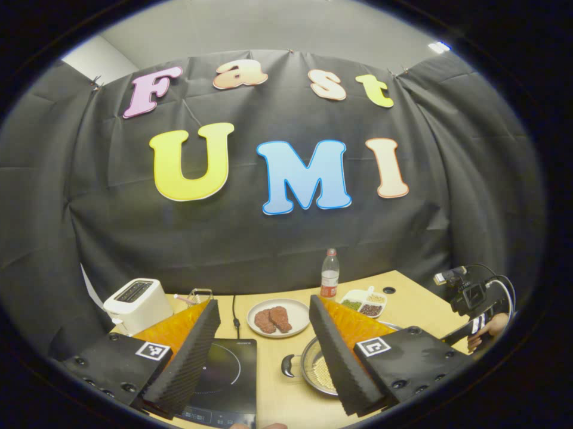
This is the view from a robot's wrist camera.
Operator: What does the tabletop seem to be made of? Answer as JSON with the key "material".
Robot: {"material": "wood"}
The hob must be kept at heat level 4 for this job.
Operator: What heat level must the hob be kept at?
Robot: The hob must be kept at heat level 4.
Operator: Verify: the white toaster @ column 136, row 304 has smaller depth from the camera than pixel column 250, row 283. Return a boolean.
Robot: true
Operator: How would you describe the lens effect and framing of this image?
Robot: Wide fisheye view with dark, rounded edges.
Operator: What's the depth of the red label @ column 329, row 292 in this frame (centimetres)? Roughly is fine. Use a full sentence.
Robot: The image puts the red label @ column 329, row 292 at a depth of 60 cm.
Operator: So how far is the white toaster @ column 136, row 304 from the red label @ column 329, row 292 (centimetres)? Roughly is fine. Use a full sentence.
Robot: The straight-line distance between the white toaster @ column 136, row 304 and the red label @ column 329, row 292 is 63 cm.
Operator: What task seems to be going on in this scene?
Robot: Someone seems to be preparing or cooking food at a table using hand-held grippers.
